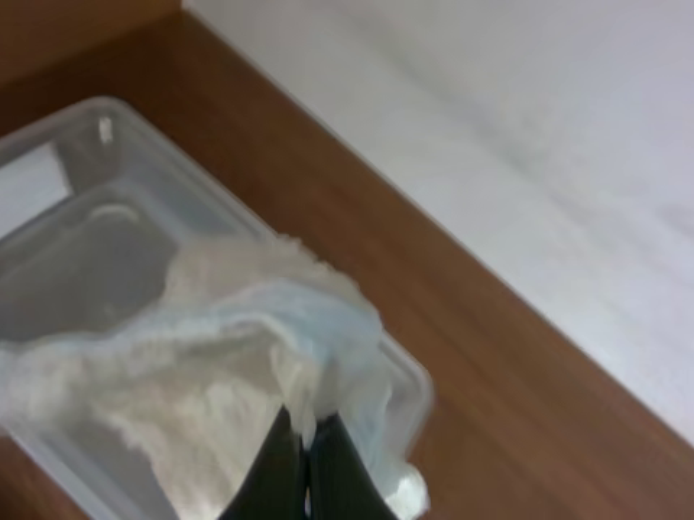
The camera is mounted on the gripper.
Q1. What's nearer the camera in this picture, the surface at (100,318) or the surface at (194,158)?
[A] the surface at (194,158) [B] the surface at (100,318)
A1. B

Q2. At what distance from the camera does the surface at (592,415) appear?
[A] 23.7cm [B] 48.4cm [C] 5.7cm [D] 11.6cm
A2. B

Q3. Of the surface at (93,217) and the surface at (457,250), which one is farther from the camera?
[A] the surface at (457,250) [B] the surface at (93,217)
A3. A

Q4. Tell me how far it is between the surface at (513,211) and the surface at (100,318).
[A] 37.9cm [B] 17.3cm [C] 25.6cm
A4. A

